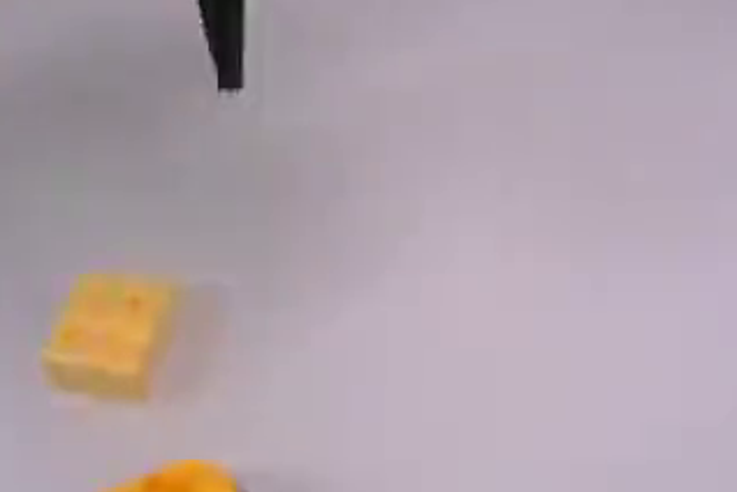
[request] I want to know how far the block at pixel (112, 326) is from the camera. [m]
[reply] 0.301
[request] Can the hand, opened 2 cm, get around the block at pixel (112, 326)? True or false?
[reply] false
